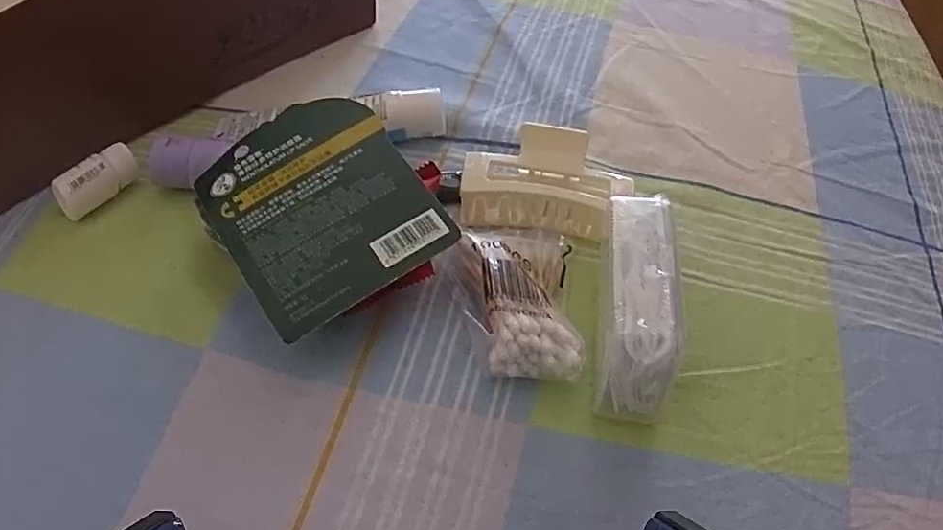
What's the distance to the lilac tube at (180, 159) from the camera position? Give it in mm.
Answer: 363 millimeters
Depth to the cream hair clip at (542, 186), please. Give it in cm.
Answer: 33.8 centimeters
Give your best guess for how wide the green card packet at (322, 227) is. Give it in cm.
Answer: 8.9 centimeters
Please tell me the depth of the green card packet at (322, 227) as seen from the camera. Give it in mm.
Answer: 309 millimeters
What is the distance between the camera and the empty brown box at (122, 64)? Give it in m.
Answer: 0.373 meters
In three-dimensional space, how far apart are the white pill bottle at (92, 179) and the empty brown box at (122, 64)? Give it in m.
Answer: 0.074 meters
